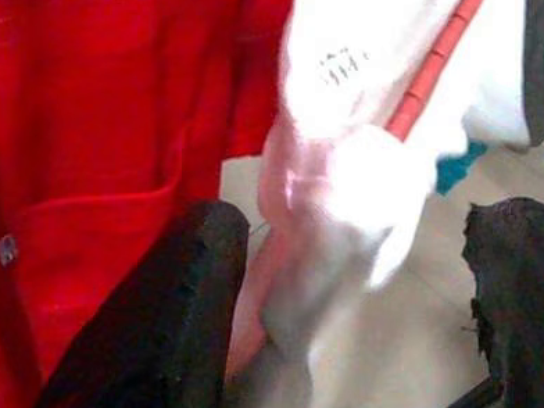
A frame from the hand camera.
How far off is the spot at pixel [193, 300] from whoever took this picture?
Approx. 7.2 cm
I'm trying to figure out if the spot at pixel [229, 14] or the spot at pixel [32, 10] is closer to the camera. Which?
The spot at pixel [32, 10]
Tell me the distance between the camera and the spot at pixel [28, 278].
Approx. 29.9 cm
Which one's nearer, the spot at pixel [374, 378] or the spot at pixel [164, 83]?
The spot at pixel [164, 83]
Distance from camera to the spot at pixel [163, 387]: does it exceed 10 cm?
Nope
